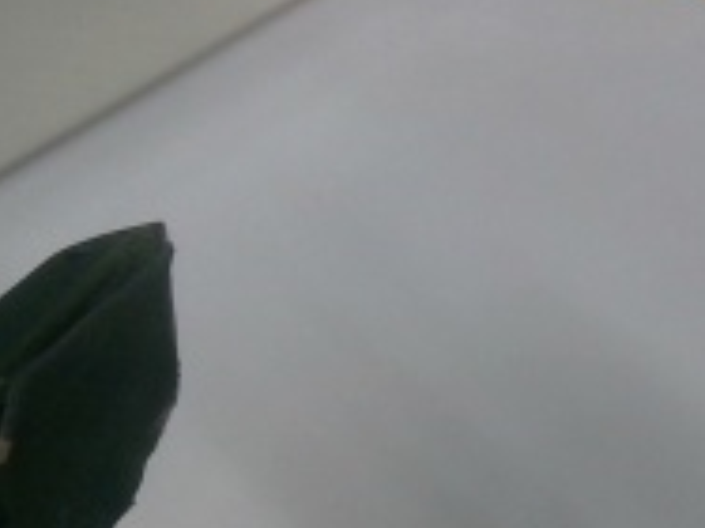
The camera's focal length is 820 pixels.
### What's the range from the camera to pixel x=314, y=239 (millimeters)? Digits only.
319

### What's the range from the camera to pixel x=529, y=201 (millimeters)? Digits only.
317

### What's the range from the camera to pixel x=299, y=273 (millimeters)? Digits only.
310

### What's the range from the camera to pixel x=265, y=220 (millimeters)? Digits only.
327

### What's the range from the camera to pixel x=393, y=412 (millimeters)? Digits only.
271

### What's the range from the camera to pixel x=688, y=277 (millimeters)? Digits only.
287

